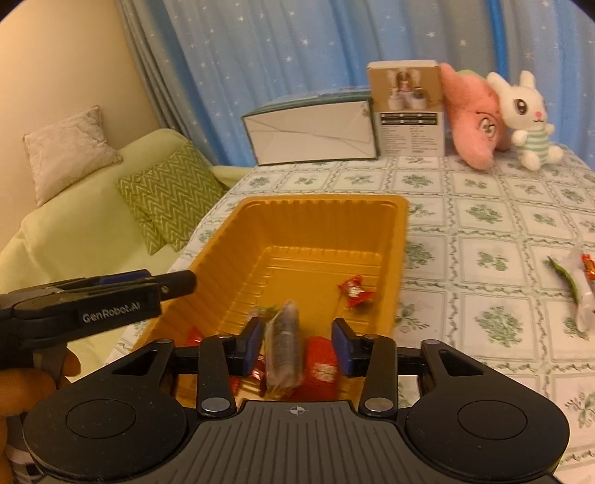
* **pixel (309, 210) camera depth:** 34 centimeters
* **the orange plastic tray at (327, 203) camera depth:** 32 centimeters
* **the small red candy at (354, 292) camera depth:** 27 centimeters
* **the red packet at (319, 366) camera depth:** 21 centimeters
